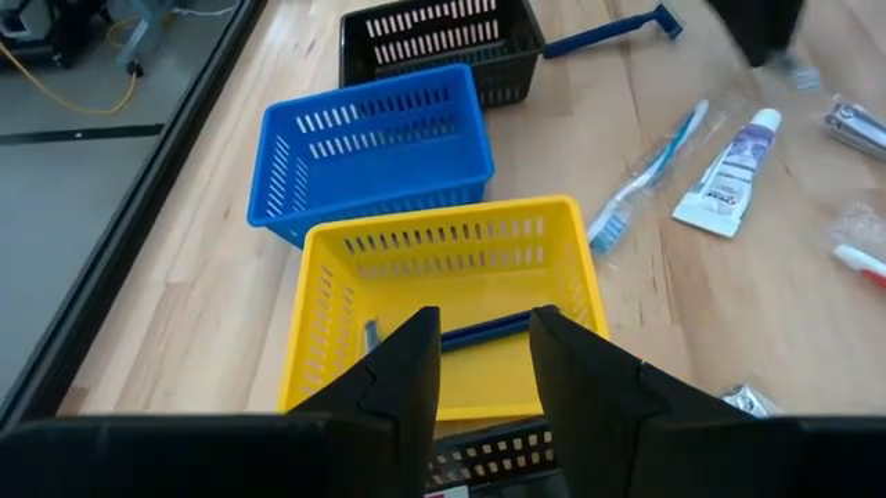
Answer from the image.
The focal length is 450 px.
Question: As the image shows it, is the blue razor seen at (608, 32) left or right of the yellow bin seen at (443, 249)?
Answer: Right.

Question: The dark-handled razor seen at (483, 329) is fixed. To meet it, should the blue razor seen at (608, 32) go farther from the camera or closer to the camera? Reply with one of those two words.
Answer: Closer.

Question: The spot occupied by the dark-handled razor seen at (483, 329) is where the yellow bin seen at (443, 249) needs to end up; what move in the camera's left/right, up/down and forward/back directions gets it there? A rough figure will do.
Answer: 23 mm right, 47 mm down and 8 mm back.

